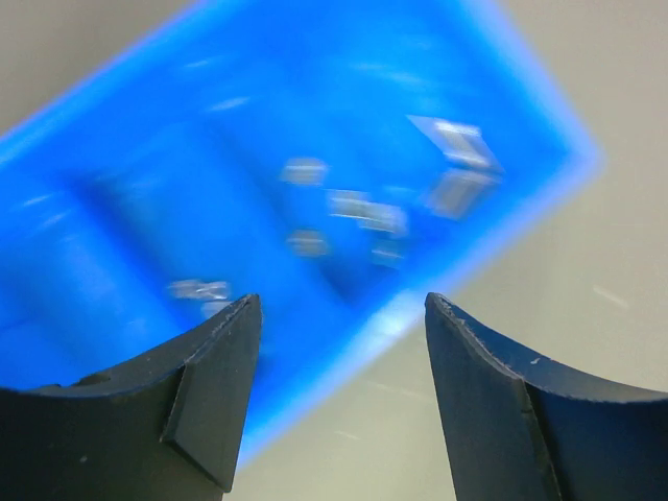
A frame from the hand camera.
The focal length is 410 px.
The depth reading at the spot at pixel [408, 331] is 12.1 inches.
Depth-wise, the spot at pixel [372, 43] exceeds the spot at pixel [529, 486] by 9.3 inches.
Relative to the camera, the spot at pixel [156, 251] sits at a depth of 11.1 inches.
